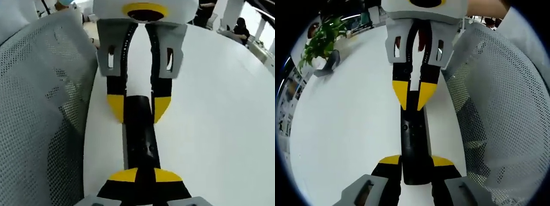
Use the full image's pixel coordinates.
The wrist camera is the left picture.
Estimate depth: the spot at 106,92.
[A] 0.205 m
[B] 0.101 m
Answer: A
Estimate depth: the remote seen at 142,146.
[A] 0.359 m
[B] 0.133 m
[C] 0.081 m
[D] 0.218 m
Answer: B
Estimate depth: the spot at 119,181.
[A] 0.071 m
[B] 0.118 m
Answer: A
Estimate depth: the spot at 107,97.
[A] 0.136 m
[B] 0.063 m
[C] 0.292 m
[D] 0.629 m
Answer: A
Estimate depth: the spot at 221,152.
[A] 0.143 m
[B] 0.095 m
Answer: A
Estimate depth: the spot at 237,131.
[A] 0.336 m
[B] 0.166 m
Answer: B
